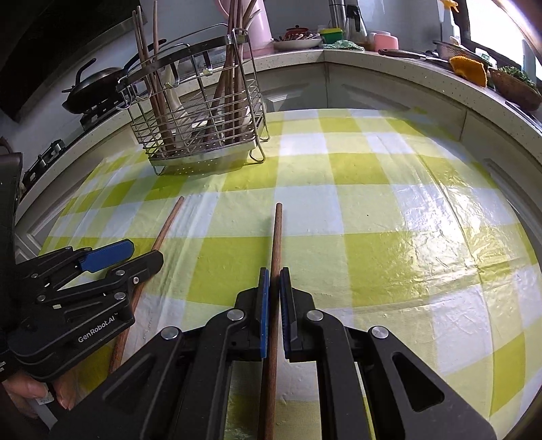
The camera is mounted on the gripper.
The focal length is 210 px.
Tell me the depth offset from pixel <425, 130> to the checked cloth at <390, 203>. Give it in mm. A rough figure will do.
-83 millimetres
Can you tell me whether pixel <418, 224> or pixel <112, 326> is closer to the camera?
pixel <112, 326>
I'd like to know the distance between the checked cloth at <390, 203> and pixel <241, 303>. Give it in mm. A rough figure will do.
150 millimetres
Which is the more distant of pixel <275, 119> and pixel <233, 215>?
pixel <275, 119>
